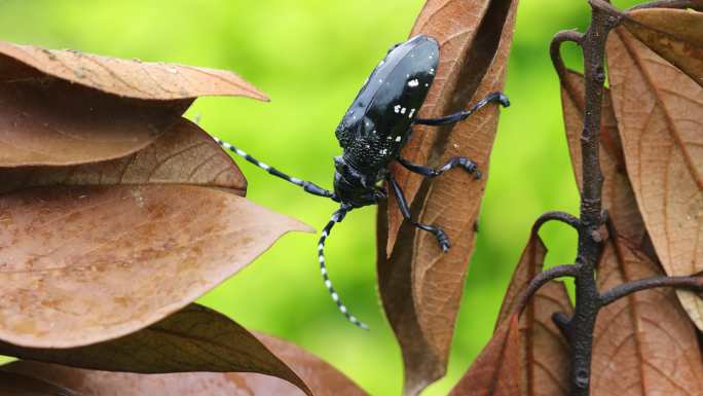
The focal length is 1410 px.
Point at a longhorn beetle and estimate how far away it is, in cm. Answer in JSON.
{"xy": [381, 140], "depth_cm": 19.7}
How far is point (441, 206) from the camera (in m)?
0.157
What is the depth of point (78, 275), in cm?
13.7
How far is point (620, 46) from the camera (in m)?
0.154
